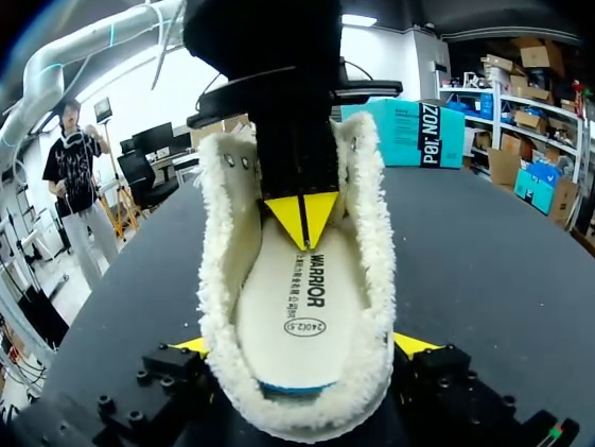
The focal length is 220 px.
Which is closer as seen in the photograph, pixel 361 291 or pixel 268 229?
pixel 361 291

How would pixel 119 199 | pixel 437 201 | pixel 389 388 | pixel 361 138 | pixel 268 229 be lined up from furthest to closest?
pixel 119 199 → pixel 437 201 → pixel 268 229 → pixel 361 138 → pixel 389 388

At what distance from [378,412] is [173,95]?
3.737 metres

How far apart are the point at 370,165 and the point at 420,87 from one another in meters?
3.932

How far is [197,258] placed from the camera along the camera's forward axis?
0.193 meters

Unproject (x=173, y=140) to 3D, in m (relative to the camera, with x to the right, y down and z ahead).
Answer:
(-1.723, -1.205, 2.625)

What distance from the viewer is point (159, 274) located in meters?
0.176

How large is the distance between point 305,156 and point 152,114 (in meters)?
3.703

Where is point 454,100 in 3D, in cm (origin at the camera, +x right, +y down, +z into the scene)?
(231.4, -197.1, 237.4)

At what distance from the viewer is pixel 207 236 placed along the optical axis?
0.092 meters

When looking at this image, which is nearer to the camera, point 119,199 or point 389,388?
point 389,388

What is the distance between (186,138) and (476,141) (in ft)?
12.614

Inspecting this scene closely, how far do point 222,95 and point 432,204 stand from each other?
263 mm

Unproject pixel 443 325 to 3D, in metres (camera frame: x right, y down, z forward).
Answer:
(0.086, 0.057, 0.100)

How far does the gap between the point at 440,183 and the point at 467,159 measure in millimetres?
1930

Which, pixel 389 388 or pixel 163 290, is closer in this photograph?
pixel 389 388

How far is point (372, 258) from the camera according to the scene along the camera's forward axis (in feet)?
0.253

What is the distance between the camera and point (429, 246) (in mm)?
170

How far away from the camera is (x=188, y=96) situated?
2.604 meters

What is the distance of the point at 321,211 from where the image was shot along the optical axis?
0.126 metres

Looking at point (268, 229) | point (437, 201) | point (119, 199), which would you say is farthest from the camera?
point (119, 199)

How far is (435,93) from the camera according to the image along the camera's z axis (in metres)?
2.738

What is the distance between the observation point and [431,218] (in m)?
0.218
